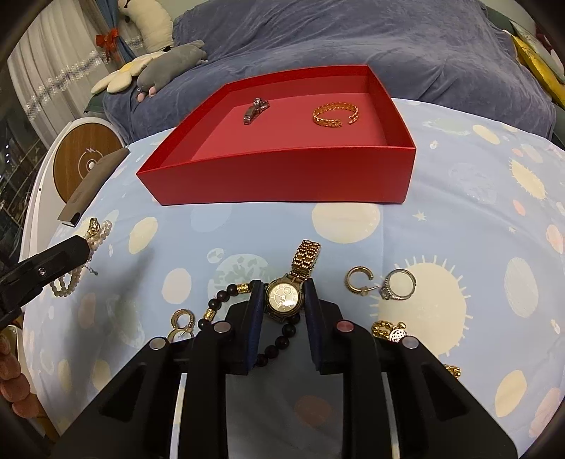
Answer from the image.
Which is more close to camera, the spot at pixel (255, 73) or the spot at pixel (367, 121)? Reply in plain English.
Comparing how far the spot at pixel (255, 73) and the spot at pixel (367, 121) are from the camera, the nearer is the spot at pixel (367, 121).
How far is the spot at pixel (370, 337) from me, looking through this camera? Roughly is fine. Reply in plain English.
The photo places the spot at pixel (370, 337) at a depth of 7 cm.
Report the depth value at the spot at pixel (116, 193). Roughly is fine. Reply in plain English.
The scene depth at the spot at pixel (116, 193) is 28 cm.
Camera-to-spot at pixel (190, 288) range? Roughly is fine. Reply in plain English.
Measured from the camera, the spot at pixel (190, 288) is 15 cm away.
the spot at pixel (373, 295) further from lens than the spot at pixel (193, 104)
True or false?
false
